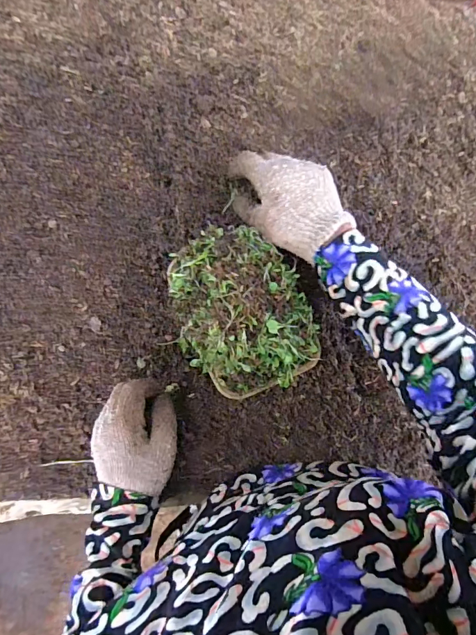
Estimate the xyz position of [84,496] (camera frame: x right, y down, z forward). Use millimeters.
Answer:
(-170, 200, 432)

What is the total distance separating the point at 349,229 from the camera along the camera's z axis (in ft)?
1.296

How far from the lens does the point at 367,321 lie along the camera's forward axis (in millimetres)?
377

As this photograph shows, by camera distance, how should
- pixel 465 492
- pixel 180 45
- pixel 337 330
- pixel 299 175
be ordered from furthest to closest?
pixel 180 45
pixel 337 330
pixel 299 175
pixel 465 492

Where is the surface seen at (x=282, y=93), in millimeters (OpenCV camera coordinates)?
(56, -269, 515)

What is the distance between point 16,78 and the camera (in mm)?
512

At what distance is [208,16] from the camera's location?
53.8 centimetres

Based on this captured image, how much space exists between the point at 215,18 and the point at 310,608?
626 millimetres

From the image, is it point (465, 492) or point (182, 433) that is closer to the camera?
point (465, 492)

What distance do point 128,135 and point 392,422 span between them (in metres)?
0.453

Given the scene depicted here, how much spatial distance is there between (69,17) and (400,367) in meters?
0.563

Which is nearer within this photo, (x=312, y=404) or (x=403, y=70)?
(x=312, y=404)

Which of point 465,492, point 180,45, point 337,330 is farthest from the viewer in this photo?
point 180,45

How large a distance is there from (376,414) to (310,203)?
0.799 feet

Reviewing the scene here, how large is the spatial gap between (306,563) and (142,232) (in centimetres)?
38.2

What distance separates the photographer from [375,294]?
365 millimetres

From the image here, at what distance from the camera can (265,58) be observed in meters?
0.528

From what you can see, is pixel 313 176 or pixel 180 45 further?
pixel 180 45

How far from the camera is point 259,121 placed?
51.6 cm

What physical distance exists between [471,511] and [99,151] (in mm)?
516

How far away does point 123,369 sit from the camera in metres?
0.451

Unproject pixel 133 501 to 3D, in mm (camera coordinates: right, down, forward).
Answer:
(-101, 179, 375)

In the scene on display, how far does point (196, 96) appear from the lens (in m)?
0.504
